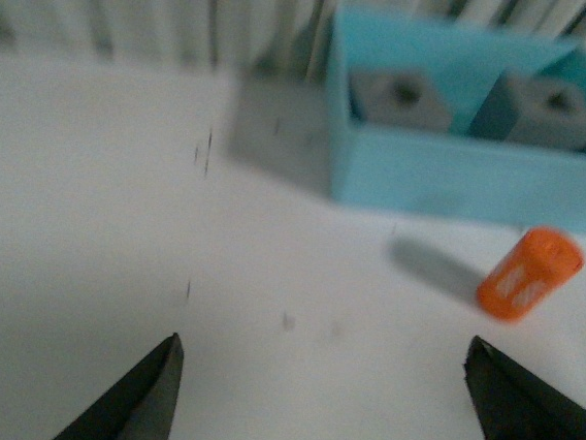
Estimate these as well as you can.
[request] Estimate the physical length of the orange cylinder from the picture.
(1) 0.048 m (2) 0.086 m
[reply] (2)
[request] 0.09 m of clearance, enough for the orange cylinder?
(1) Yes (2) No
[reply] (1)
[request] What's the depth of the rectangular-recess gray cube at column 527, row 111 in this frame?
(1) 0.418 m (2) 0.194 m
[reply] (1)
